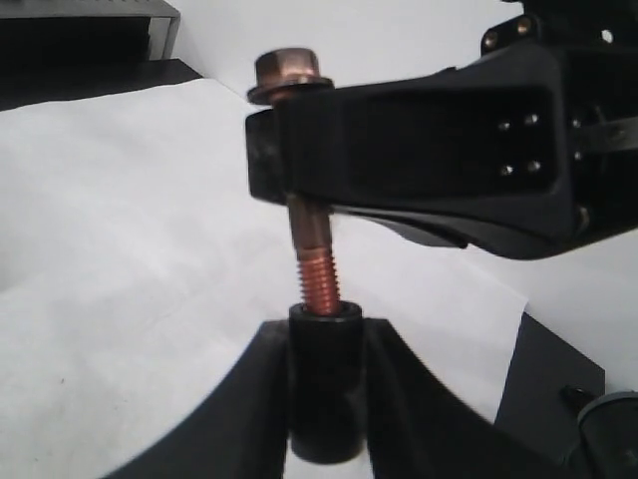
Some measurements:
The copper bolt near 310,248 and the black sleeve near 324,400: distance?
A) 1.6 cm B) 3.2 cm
B
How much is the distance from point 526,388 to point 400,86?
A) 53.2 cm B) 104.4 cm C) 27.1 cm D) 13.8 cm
A
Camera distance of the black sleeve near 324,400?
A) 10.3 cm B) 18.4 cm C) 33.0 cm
A
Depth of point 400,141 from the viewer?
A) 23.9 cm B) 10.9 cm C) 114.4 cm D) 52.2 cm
B
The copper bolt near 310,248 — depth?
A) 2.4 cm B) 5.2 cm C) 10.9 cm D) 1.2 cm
C
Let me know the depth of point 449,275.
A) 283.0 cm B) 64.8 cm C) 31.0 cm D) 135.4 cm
B
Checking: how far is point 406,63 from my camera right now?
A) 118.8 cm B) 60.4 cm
B
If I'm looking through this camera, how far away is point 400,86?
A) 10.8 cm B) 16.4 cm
A
